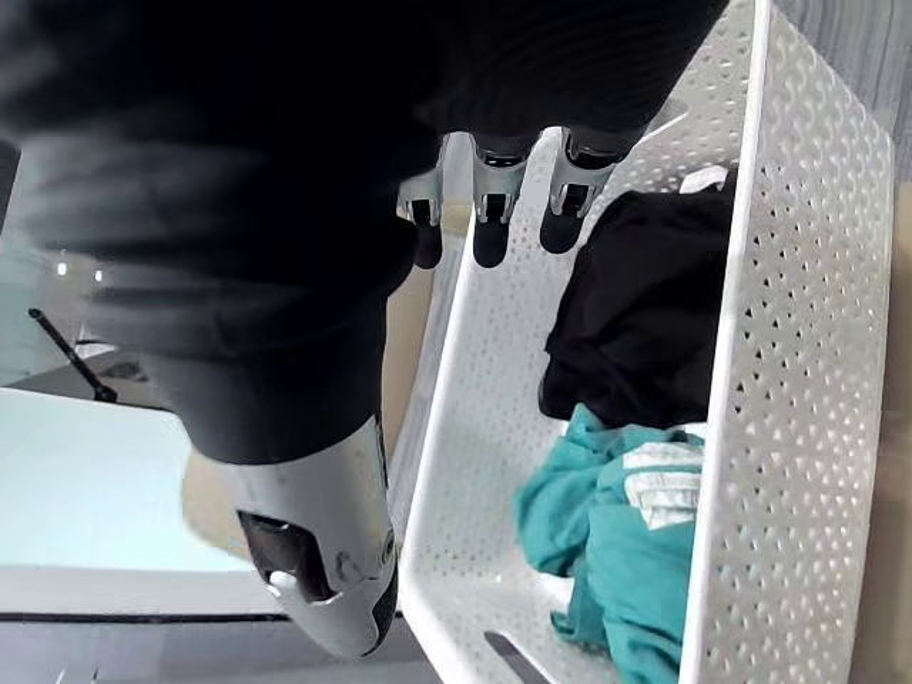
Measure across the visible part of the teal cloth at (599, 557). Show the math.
Actual span ~ 15.1 cm
Edges: (590, 649), (613, 429)
Span in pixels = sqrt((613 - 590)**2 + (649 - 429)**2) = 221 px
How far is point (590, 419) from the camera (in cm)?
33.7
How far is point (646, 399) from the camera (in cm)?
28.2
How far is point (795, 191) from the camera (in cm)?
17.1
